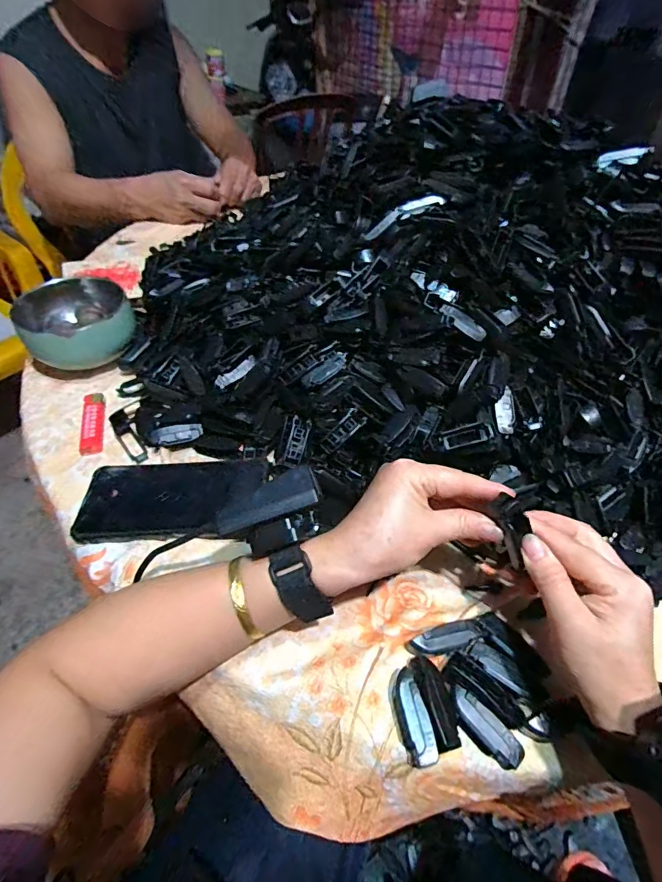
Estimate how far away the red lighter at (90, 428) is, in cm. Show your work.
Edge pixels: (94, 393), (90, 455)
Real span parallel to the image plane ≈ 6.4 cm
Span in the image = √((94 - 90)² + (455 - 393)²) = 62 px
Focal length ≈ 440 px
Depth = focal length × real span / span in the image = 440 × 6.4 / 62 = 45.4 cm
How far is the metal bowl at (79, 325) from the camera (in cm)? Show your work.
Edge pixels: (9, 318), (135, 318)
Real span parallel to the image plane ≈ 14.7 cm
Span in the image = 135 - 9 = 126 px
Depth = focal length × real span / span in the image = 440 × 14.7 / 126 = 51.3 cm
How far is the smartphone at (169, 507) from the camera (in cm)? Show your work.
Edge pixels: (83, 497), (259, 486)
Real span parallel to the image plane ≈ 16.1 cm
Span in the image = √((259 - 83)² + (497 - 486)²) = 176 px
Depth = focal length × real span / span in the image = 440 × 16.1 / 176 = 40.3 cm
